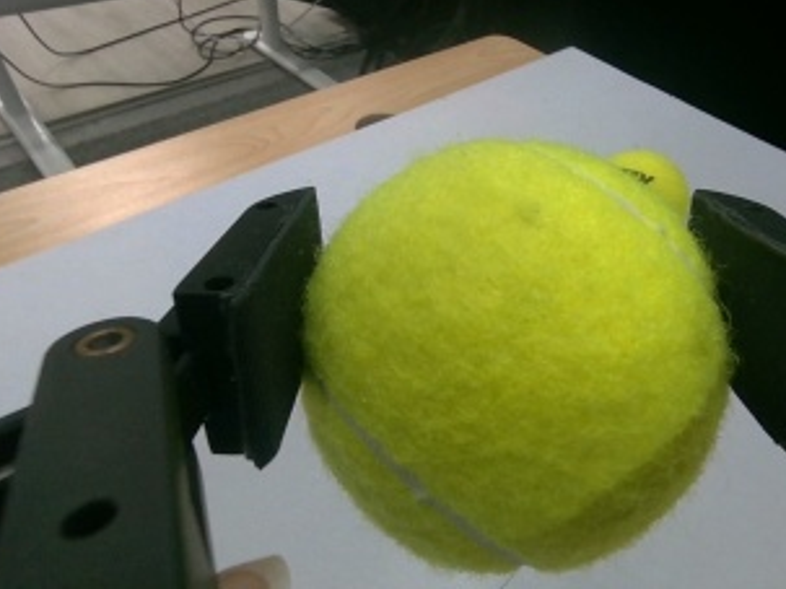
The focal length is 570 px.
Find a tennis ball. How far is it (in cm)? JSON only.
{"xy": [514, 333], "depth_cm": 7.6}
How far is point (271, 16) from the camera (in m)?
1.874
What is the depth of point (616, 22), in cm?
129.7
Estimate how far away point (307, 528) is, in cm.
22.7
